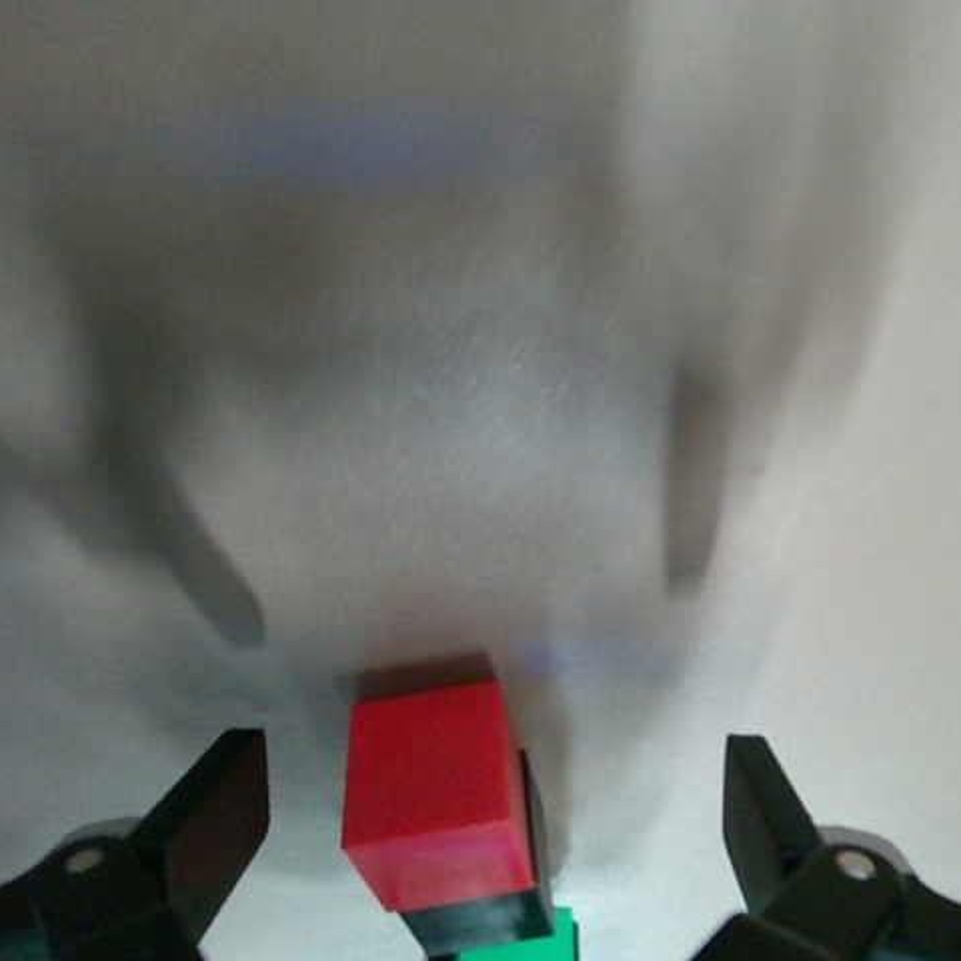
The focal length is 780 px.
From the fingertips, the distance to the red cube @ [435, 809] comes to 0.015 meters.
